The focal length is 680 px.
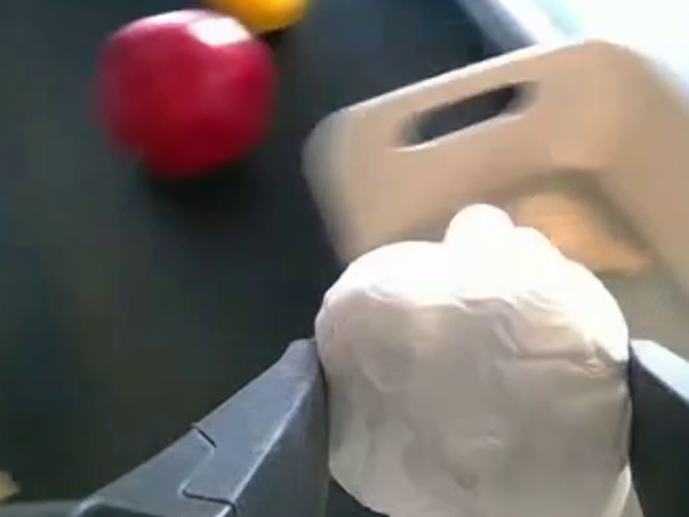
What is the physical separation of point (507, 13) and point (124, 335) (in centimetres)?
25.4

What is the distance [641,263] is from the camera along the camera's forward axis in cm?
28.3

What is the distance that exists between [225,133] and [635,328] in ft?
0.638

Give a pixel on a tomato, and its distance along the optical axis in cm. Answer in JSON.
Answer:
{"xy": [183, 87], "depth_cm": 29.2}

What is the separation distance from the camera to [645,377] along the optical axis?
8.7cm

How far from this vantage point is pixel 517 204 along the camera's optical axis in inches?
11.11

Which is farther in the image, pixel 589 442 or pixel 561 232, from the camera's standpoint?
pixel 561 232

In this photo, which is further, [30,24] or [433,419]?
[30,24]

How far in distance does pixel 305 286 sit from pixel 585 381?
8.25 inches

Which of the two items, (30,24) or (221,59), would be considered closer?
(221,59)

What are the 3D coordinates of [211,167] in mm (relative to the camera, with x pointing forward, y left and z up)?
(322, 60, 42)

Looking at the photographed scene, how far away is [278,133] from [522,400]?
26.9 cm

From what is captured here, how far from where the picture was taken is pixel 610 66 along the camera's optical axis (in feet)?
0.859

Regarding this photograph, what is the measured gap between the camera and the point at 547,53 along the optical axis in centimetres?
26.2

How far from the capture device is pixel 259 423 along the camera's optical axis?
0.077 meters

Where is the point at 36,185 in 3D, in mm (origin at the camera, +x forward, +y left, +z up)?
(330, 139, 33)

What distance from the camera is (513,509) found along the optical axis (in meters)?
0.098

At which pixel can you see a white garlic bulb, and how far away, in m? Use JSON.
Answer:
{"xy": [475, 400], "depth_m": 0.096}

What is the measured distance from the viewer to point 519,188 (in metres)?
0.296
